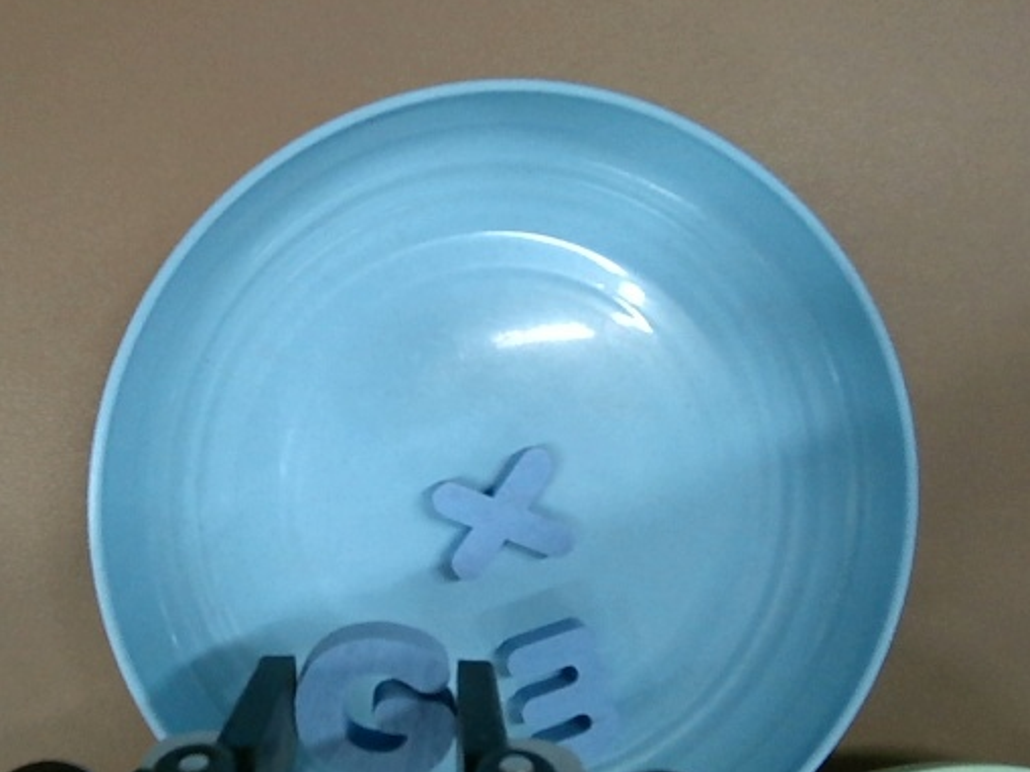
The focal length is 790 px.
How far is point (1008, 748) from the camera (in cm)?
22.7
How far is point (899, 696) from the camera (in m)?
0.223
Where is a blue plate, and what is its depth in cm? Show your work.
Pixel: (509, 379)
Opposite edges: (96, 576), (901, 379)
Span in the image = √((901 − 96)² + (576 − 379)²) = 829 px
Physical span ≈ 19.6 cm
Distance = focal length × physical span / span in the image = 790 × 19.6 / 829 = 18.7 cm
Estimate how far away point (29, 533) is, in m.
0.197
